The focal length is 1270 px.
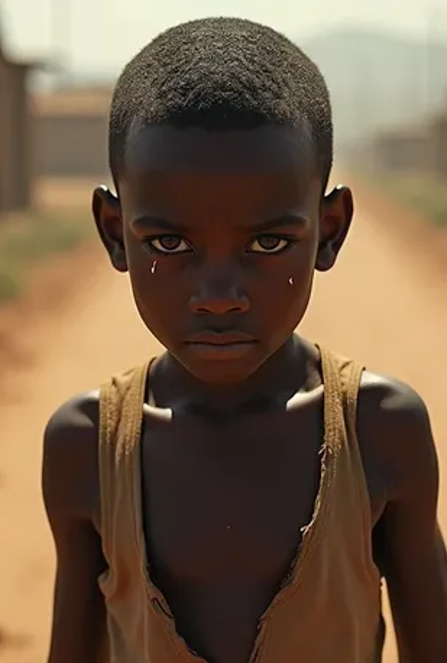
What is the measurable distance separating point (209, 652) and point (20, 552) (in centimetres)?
384

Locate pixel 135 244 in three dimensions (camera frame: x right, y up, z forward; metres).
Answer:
(-0.10, 0.09, 1.37)

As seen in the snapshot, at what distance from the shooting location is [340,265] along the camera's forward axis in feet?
57.2

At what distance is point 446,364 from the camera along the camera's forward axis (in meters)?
9.07

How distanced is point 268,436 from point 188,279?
0.78ft

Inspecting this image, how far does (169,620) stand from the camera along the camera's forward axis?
138cm

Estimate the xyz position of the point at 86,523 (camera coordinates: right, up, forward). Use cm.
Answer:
(-16, -23, 151)

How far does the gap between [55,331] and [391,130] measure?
63945 millimetres

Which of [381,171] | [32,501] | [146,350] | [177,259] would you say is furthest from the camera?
[381,171]

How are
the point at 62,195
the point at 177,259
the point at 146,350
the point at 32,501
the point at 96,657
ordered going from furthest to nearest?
the point at 62,195 → the point at 146,350 → the point at 32,501 → the point at 96,657 → the point at 177,259

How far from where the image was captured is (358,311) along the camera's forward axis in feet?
39.3

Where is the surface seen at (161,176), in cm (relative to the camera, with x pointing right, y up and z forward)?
(-6, 16, 132)

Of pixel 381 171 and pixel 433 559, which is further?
pixel 381 171

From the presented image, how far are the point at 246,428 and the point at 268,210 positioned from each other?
0.28m

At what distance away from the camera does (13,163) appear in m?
26.4

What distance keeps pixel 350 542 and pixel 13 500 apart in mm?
4602

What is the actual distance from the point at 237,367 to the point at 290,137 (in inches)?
9.7

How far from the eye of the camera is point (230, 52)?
1.36 m

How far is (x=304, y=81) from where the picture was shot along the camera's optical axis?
1.40 metres

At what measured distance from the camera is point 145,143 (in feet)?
4.39

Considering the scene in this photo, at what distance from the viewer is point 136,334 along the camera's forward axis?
1046 centimetres

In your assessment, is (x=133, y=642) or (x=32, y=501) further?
(x=32, y=501)

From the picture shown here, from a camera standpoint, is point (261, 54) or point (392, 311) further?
point (392, 311)
